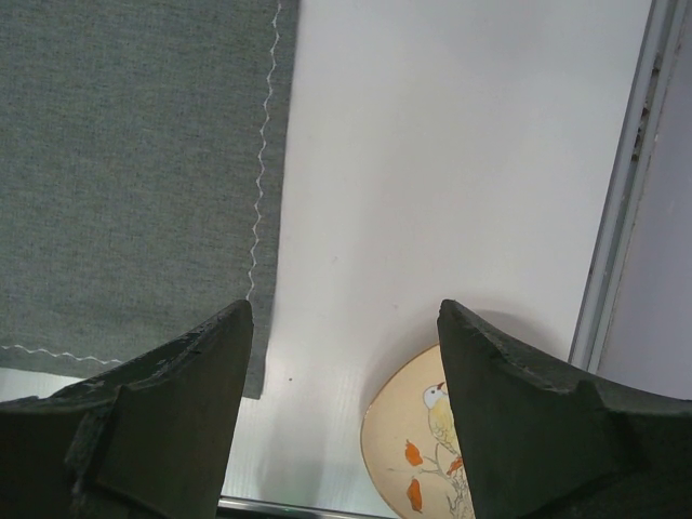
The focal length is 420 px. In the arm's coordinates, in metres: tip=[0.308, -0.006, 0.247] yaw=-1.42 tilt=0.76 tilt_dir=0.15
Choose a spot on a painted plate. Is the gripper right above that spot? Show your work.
Painted plate: at (409, 446)
Going straight down, the gripper lands at: (343, 243)
Offset right in the image ≈ 0.064 m
Offset up in the image ≈ -0.194 m
Image right, in the arm's axes = (cos(yaw), sin(yaw)) = (cos(-1.42), sin(-1.42)) = (0.150, -0.989)
Image up, in the arm's axes = (-sin(yaw), cos(yaw)) = (0.989, 0.150)
Move = offset right · image right + offset up · image up = 0.064 · (0.150, -0.989) + (-0.194) · (0.989, 0.150) = (-0.182, -0.092) m
Goal = tip + move = (0.308, -0.006) + (-0.182, -0.092) = (0.126, -0.098) m
Distance to move = √((-0.182)² + (-0.092)²) = 0.204 m
Lined up (within 0.02 m)? 0.204 ≥ 0.02, so no
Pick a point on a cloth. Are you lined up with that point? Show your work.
Cloth: at (145, 107)
Going straight down, the gripper lands at: (343, 243)
Offset right in the image ≈ -0.174 m
Offset up in the image ≈ 0.119 m
Image right, in the arm's axes = (cos(yaw), sin(yaw)) = (cos(-1.42), sin(-1.42)) = (0.150, -0.989)
Image up, in the arm's axes = (-sin(yaw), cos(yaw)) = (0.989, 0.150)
Move = offset right · image right + offset up · image up = -0.174 · (0.150, -0.989) + 0.119 · (0.989, 0.150) = (0.092, 0.190) m
Goal = tip + move = (0.308, -0.006) + (0.092, 0.190) = (0.400, 0.184) m
Distance to move = √(0.092² + 0.190²) = 0.211 m
Lined up (within 0.02 m)? 0.211 ≥ 0.02, so no
